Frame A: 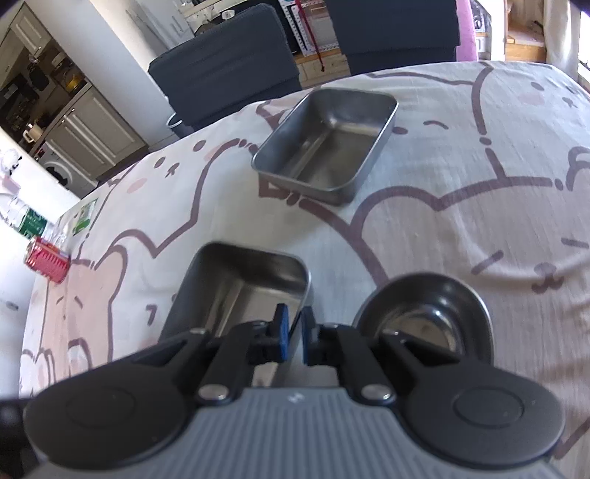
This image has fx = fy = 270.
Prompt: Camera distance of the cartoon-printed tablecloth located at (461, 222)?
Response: 7.9 inches

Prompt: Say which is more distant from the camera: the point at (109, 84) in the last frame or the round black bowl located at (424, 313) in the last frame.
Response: the point at (109, 84) in the last frame

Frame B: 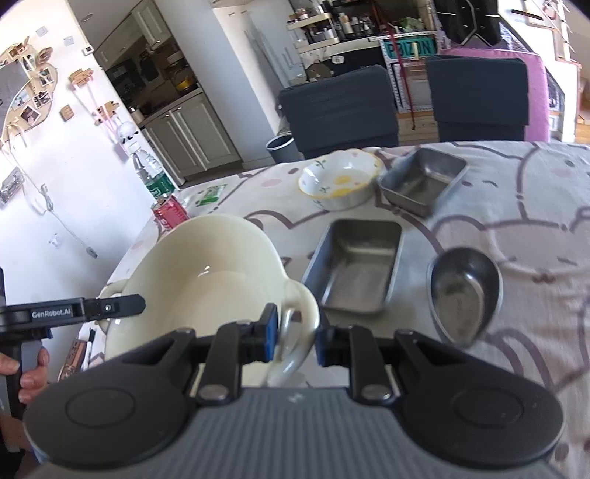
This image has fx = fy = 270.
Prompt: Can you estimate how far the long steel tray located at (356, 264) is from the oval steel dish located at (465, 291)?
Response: 6.1 inches

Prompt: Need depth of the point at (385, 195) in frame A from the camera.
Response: 9.3 inches

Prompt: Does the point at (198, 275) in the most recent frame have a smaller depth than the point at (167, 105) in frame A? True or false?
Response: true

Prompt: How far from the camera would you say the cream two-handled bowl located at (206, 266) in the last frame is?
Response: 8.3 inches

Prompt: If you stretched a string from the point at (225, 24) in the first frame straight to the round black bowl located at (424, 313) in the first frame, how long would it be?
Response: 30.5 inches

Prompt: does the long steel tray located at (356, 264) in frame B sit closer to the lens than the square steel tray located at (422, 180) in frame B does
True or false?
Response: true

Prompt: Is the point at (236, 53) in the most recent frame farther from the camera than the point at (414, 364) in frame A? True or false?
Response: true

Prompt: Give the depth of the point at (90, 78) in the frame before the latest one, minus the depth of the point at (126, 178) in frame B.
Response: 9.5 inches

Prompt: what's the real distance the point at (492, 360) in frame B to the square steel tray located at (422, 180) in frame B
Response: 12.8 inches

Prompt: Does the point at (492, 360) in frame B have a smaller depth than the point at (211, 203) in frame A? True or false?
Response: true

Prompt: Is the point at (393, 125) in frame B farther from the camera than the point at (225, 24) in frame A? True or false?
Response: true

